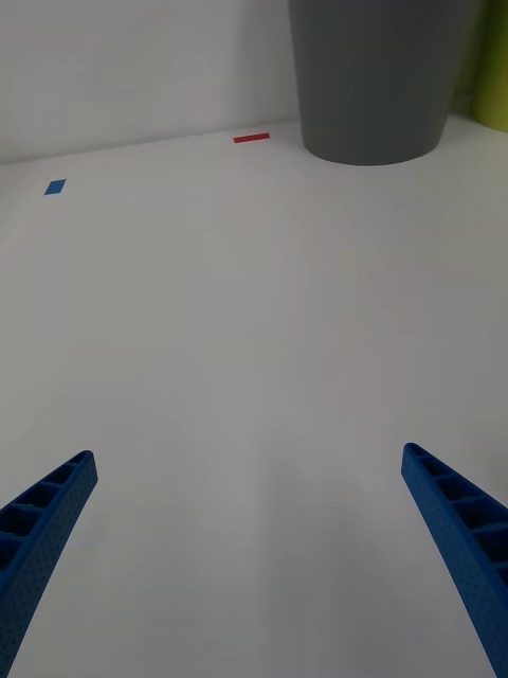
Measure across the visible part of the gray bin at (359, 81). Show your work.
True size: about 15.4 cm
Edge pixels: (297, 82), (455, 82)
Size in pixels = 455 - 297 = 158 px
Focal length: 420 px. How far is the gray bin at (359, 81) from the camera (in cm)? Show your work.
Depth = focal length * true size / size in pixels = 420 * 15.4 / 158 = 40.9 cm
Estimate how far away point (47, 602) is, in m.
0.163
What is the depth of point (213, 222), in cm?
38.2
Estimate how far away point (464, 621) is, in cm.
14.4
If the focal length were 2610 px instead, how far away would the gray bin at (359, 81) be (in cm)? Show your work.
Depth = focal length * true size / size in pixels = 2610 * 15.4 / 158 = 254.4 cm
